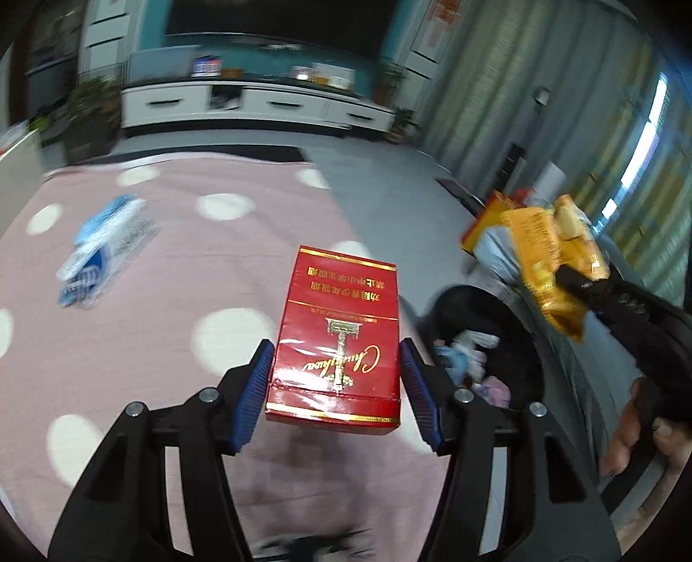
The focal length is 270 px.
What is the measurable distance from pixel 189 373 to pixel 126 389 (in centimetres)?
6.0

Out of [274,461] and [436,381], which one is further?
[274,461]

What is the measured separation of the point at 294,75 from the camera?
1.59 metres

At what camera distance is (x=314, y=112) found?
5.458 feet

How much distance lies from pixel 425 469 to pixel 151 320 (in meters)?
0.28

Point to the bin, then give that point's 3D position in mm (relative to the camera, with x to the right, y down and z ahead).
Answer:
(488,328), at (250, 83, 382)

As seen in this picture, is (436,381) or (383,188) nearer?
(436,381)

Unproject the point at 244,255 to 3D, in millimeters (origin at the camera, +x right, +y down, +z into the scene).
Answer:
(-101, -25, 280)

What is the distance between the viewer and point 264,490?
138 mm

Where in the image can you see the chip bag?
(549,260)

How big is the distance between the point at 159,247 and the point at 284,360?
24.1 cm

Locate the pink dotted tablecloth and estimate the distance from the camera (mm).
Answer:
(181,303), 218 mm

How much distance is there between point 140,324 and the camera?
0.619ft

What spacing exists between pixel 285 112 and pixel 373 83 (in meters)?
0.90

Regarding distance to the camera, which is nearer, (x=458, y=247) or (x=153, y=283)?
(x=153, y=283)

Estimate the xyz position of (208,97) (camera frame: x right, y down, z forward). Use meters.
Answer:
(-0.824, -1.159, 1.272)

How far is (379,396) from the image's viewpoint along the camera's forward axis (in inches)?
3.89

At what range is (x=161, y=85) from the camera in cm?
104.6

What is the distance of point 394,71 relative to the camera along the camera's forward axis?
1775mm

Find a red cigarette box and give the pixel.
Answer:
(337,341)

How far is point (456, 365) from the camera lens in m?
0.29
